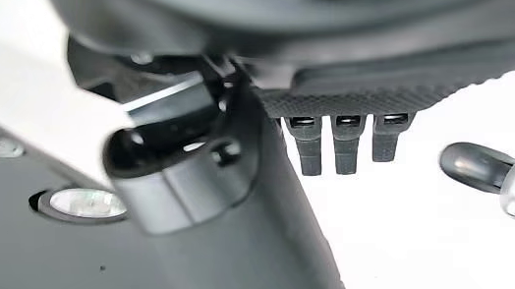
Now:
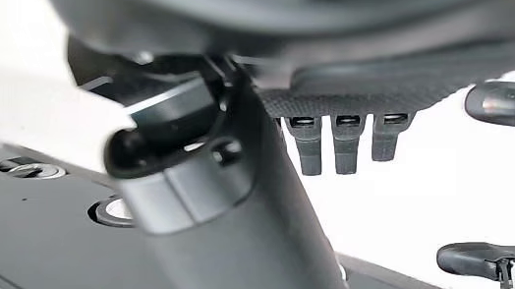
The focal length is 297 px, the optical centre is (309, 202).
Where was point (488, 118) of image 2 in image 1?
[460, 177]
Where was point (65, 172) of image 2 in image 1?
[23, 152]
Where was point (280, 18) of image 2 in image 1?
on the gripper
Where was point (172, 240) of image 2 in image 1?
on the gripper
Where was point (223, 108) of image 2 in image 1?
on the gripper
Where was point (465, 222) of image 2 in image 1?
[424, 280]
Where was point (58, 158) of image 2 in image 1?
[20, 138]
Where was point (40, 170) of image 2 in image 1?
out of view
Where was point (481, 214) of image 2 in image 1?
[440, 275]
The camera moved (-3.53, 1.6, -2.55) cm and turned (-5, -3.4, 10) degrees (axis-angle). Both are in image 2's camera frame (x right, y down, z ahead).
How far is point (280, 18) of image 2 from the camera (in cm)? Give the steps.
Match in image 1: it moves with the camera, so can't triangulate
Depth by eye ≈ 4.1 cm
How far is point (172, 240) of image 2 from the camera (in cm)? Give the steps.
Match in image 1: it moves with the camera, so can't triangulate
Depth by eye ≈ 4.8 cm
